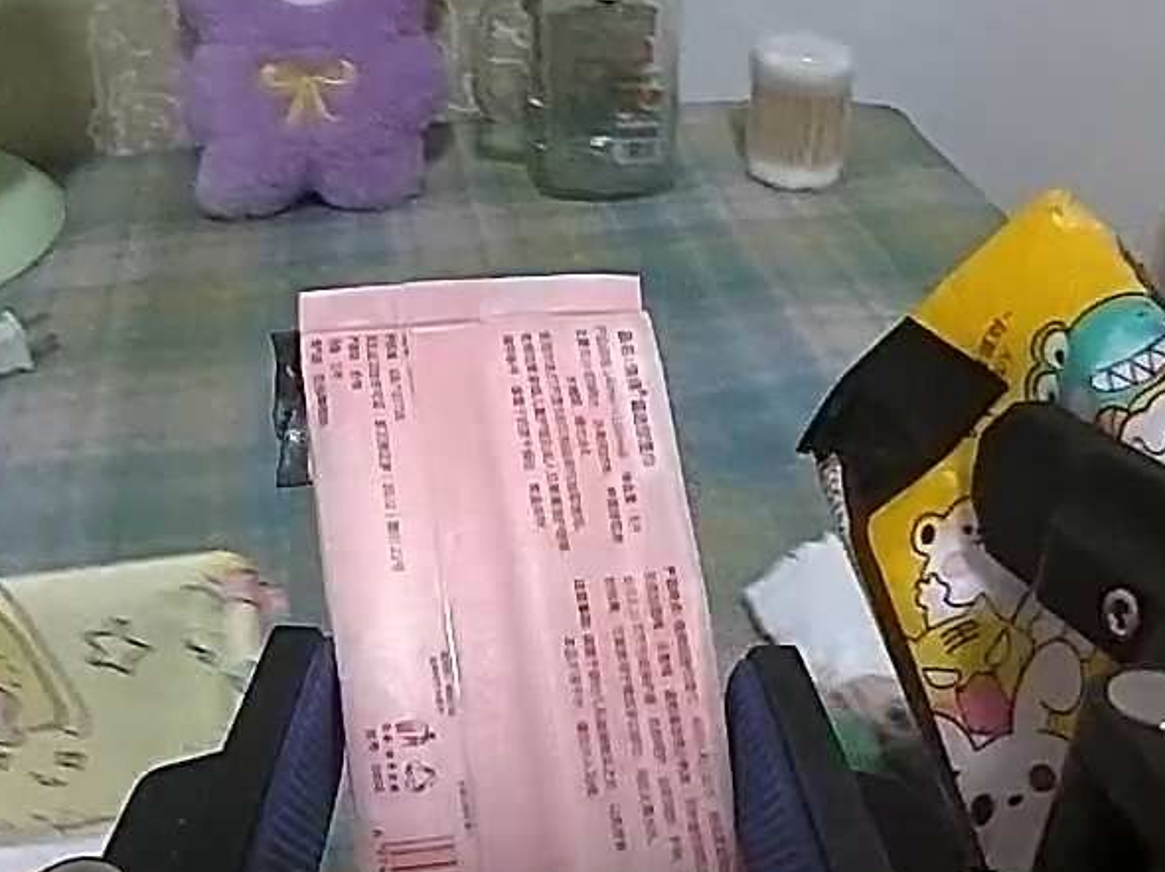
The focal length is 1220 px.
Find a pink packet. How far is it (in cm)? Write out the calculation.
Location: (538, 766)
Edges: (348, 724), (718, 672)
Apparent span = √((718 - 348)² + (724 - 672)²) = 374 px
True span ≈ 3.8 cm
Distance from the camera = focal length · true span / apparent span = 1220 · 3.8 / 374 = 12.4 cm
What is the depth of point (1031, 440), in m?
0.118
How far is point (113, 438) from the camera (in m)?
0.463
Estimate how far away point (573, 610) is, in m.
0.122
